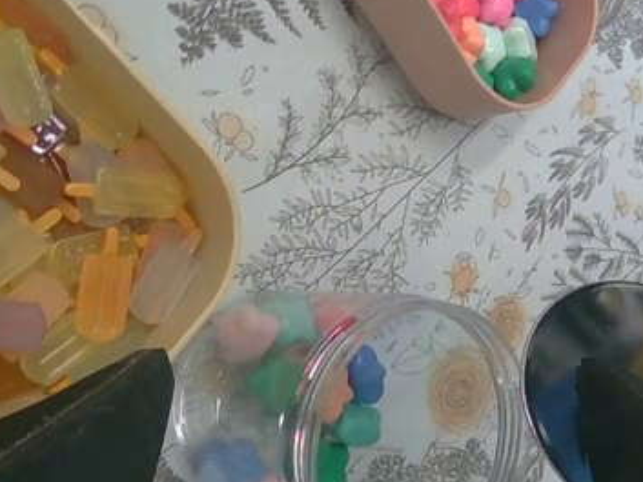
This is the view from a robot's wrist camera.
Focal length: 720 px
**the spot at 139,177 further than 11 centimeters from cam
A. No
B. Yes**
B. Yes

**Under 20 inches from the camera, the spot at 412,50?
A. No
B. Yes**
B. Yes

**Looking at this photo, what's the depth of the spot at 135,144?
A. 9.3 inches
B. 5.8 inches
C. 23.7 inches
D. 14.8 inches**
A. 9.3 inches

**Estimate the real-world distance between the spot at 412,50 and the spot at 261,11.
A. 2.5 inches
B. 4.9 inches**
A. 2.5 inches

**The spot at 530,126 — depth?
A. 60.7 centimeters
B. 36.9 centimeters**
B. 36.9 centimeters

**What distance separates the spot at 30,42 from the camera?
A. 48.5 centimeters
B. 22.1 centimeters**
B. 22.1 centimeters

